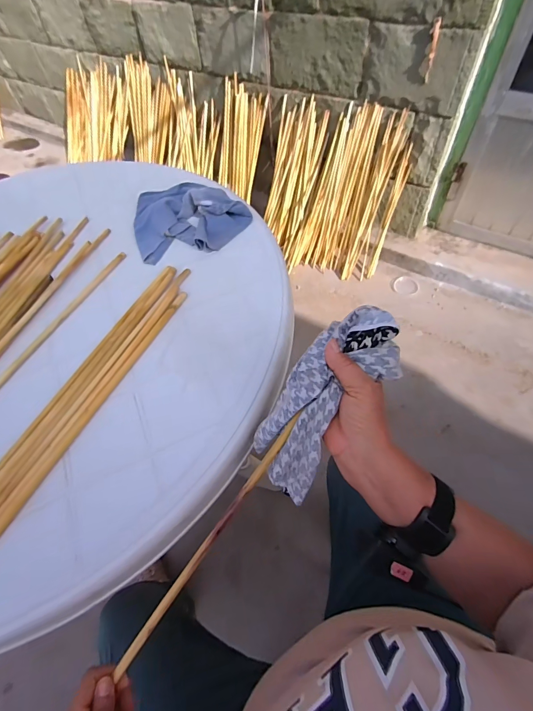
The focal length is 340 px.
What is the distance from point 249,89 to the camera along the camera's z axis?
49.62 inches

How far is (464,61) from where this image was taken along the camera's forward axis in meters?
0.894

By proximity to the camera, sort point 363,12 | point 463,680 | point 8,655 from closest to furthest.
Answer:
point 463,680 < point 8,655 < point 363,12

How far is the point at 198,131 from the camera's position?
1.467 m

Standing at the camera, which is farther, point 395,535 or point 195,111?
point 195,111

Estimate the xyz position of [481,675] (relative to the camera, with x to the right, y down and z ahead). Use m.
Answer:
(0.130, 0.194, 0.209)

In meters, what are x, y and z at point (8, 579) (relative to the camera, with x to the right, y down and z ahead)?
(-0.263, 0.228, 0.351)

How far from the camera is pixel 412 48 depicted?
928 millimetres

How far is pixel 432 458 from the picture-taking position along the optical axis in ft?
3.327

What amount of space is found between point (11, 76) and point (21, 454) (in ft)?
8.210

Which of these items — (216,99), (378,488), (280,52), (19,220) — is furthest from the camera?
(216,99)

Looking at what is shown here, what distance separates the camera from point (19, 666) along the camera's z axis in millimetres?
826

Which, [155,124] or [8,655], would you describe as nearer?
[8,655]

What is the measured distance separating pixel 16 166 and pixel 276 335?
7.446ft

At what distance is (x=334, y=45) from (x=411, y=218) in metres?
0.608

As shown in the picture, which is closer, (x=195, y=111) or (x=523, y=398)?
(x=523, y=398)

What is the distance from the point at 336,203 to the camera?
129.1 cm

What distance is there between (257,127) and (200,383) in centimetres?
126.8

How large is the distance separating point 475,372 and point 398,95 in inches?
35.66

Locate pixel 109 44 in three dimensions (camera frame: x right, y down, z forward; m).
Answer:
(-0.661, -1.309, 1.426)

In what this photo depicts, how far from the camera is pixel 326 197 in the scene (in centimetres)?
129.7

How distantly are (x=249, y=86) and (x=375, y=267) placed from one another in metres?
0.821

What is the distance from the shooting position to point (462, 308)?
4.104 ft
